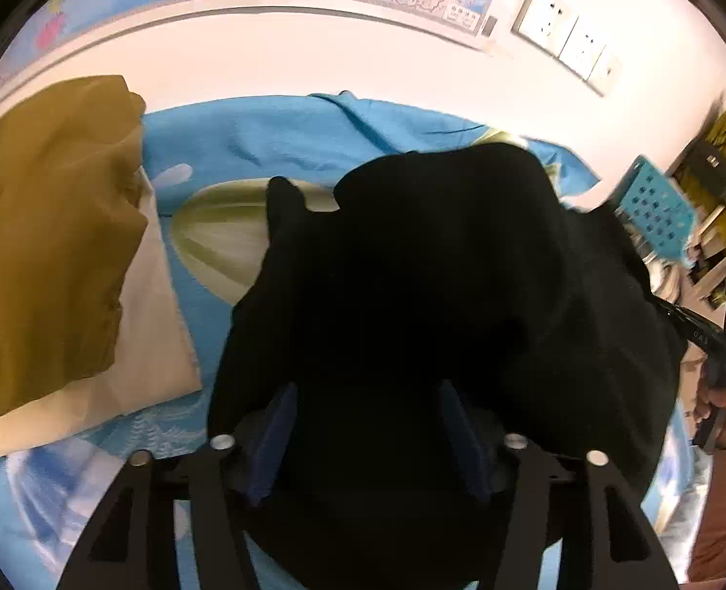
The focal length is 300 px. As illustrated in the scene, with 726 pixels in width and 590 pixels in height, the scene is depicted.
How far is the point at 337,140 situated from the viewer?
26.8cm

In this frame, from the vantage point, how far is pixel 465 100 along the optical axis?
302 millimetres

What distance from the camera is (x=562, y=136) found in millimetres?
378

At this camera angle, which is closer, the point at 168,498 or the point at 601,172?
the point at 168,498

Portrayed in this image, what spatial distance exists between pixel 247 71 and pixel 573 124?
501 millimetres

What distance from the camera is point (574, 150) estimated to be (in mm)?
409

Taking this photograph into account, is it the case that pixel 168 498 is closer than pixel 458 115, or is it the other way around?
pixel 168 498

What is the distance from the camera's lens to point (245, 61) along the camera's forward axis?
0.655 ft

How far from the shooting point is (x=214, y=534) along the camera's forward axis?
36 millimetres

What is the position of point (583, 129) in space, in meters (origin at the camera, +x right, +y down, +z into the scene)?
(0.397, -0.305, 0.363)

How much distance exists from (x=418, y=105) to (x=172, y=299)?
32.9cm

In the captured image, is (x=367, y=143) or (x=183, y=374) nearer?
(x=183, y=374)

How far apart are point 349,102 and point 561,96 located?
13.39 inches

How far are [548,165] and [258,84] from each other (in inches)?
17.80

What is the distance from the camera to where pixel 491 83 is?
0.281 metres

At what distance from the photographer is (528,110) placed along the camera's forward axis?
32.4 centimetres

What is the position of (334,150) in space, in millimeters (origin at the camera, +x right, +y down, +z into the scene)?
(-29, -143, 268)
